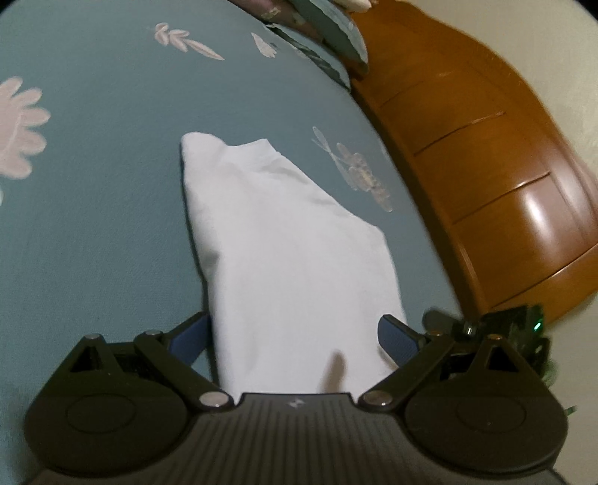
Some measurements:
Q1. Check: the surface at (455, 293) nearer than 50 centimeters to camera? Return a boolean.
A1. false

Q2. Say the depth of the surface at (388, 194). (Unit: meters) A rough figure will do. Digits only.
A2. 0.58

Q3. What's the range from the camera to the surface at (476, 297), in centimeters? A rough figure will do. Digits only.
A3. 60

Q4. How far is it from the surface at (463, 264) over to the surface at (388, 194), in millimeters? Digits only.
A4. 291

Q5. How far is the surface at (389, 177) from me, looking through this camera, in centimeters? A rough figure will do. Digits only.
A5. 68

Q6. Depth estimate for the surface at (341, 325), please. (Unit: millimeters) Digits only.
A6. 203

